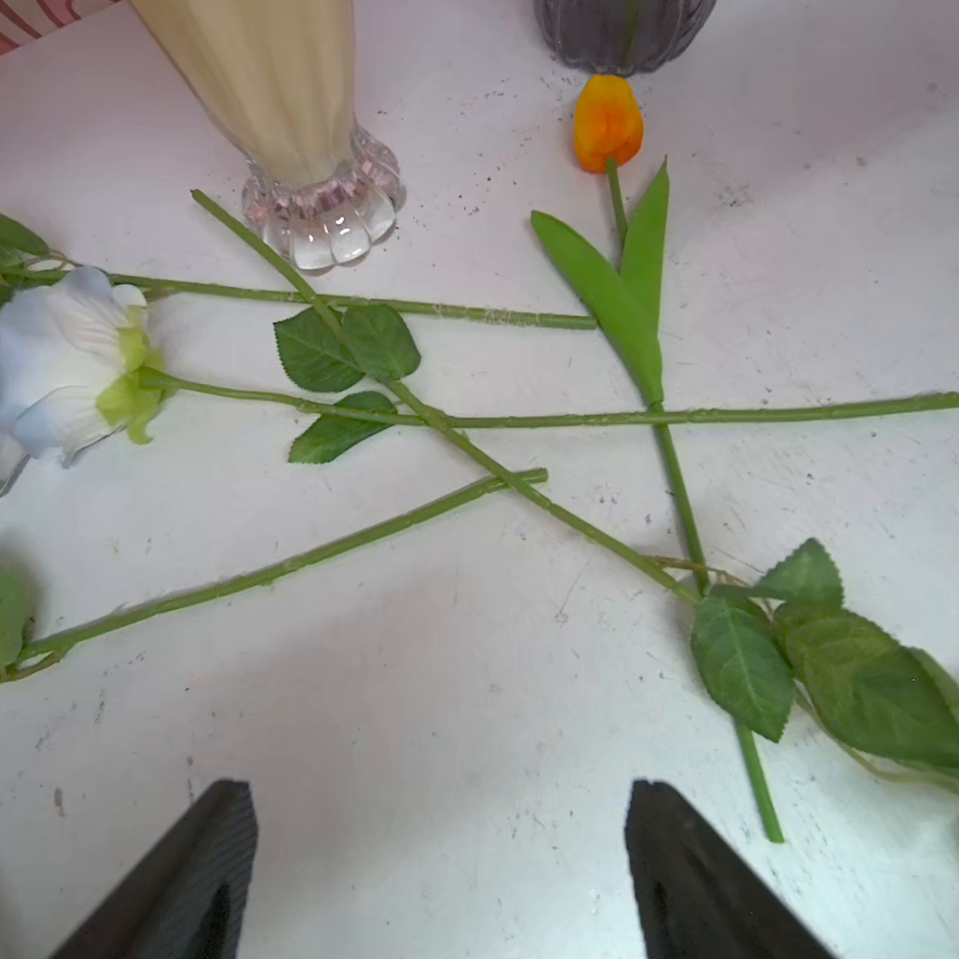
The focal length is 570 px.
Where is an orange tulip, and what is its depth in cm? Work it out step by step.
Location: (605, 111)
Edge pixels: (574, 123), (642, 123)
Size in the image = 642 - 574 = 68 px
Real size ≈ 3.3 cm
Distance = focal length × real size / size in the image = 570 × 3.3 / 68 = 27.7 cm
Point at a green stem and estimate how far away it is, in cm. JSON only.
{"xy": [179, 600], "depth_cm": 25.1}
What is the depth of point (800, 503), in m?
0.24
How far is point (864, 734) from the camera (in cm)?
18.1
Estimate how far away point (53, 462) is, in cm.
28.6
